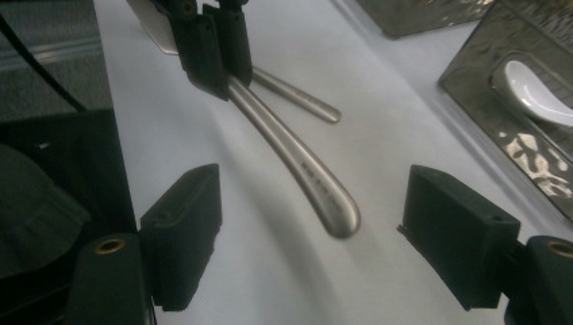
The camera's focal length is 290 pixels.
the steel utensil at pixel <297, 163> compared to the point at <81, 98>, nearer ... steel utensil at pixel <297, 163>
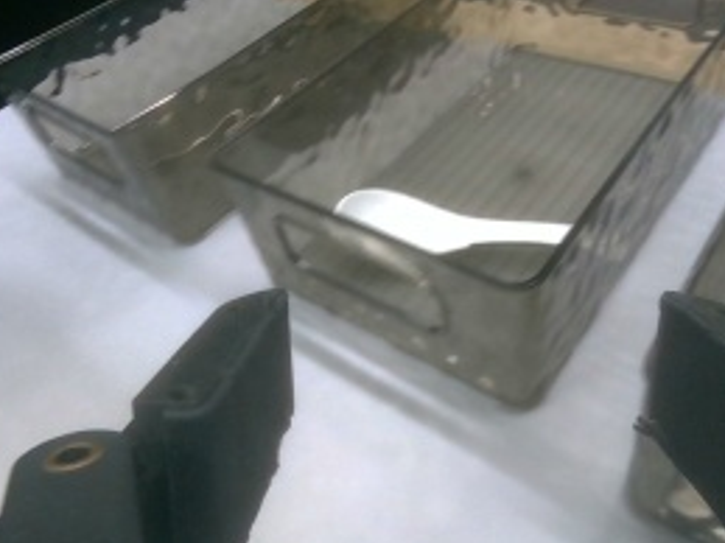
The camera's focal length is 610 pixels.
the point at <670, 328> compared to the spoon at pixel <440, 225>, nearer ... point at <670, 328>
